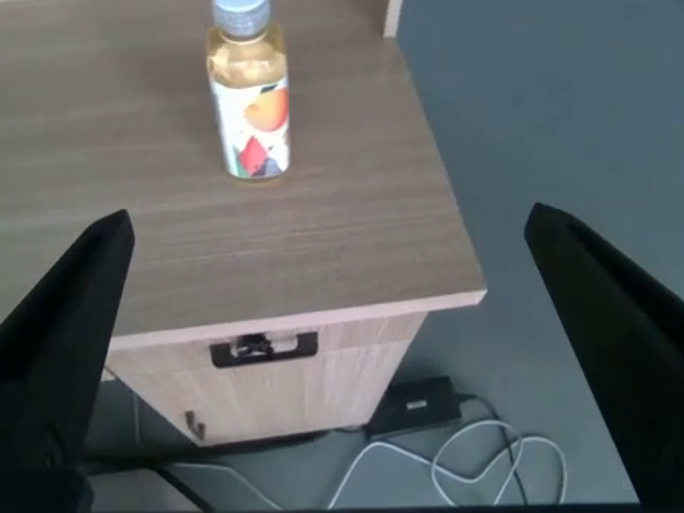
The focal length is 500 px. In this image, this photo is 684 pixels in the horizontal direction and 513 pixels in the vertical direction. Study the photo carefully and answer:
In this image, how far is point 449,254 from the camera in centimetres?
47.3

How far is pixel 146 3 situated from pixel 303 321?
477 millimetres

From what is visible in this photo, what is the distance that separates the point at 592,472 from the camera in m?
1.112

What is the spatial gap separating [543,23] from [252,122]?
1.828m

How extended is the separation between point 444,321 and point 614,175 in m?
0.730

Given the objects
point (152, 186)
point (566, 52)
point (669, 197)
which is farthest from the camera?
point (566, 52)

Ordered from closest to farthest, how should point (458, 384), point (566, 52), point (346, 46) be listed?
point (346, 46) → point (458, 384) → point (566, 52)

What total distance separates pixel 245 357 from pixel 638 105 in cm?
170.1

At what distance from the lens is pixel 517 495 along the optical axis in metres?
1.078

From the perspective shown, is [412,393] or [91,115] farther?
[412,393]

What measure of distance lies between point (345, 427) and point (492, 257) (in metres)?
0.588

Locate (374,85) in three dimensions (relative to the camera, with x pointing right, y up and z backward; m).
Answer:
(0.035, 0.195, -0.573)

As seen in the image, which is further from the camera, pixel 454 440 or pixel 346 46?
pixel 454 440

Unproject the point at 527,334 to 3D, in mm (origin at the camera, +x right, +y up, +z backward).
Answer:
(441, -186, -1253)

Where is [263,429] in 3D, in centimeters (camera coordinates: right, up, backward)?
(-14.2, -31.0, -89.0)

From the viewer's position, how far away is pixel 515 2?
1.933m

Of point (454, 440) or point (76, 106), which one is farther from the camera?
point (454, 440)

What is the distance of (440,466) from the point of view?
3.584ft

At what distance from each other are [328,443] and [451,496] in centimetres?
27.3

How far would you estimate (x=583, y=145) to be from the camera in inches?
62.64

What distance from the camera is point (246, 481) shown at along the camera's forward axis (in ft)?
3.388

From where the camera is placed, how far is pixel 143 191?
0.470 metres

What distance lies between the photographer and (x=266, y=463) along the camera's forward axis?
3.464 feet
